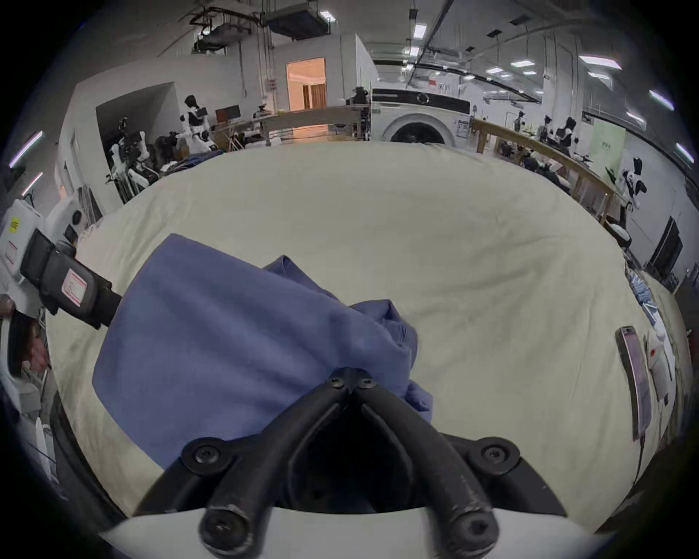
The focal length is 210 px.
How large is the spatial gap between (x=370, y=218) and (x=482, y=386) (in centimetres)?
21.1

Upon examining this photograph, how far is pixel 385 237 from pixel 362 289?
7.8cm

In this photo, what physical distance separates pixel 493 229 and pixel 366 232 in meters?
0.18

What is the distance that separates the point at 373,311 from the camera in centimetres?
14.6

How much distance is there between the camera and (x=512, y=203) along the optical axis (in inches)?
11.94

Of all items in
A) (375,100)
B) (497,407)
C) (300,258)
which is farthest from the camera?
(375,100)

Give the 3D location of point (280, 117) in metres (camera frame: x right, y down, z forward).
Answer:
(-0.481, -1.131, 1.105)

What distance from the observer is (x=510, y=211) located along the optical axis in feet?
0.91

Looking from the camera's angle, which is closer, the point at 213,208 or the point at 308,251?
the point at 308,251

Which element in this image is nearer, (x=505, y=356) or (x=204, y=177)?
(x=505, y=356)

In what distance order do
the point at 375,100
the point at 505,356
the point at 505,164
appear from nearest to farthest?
1. the point at 505,356
2. the point at 505,164
3. the point at 375,100

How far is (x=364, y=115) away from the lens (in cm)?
106.5

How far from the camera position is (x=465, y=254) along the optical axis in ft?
0.65

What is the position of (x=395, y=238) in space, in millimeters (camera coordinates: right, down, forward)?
(49, -45, 217)

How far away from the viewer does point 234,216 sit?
27.1 cm

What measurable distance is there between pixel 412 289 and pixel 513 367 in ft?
0.34

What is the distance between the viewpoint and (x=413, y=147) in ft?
1.95

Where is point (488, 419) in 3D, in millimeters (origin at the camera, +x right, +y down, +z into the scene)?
(89, 90, 93)

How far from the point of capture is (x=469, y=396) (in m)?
0.11

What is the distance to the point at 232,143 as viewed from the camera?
3251 mm

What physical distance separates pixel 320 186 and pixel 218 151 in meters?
1.00

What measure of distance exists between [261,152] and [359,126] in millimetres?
890

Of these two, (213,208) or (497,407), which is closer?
(497,407)
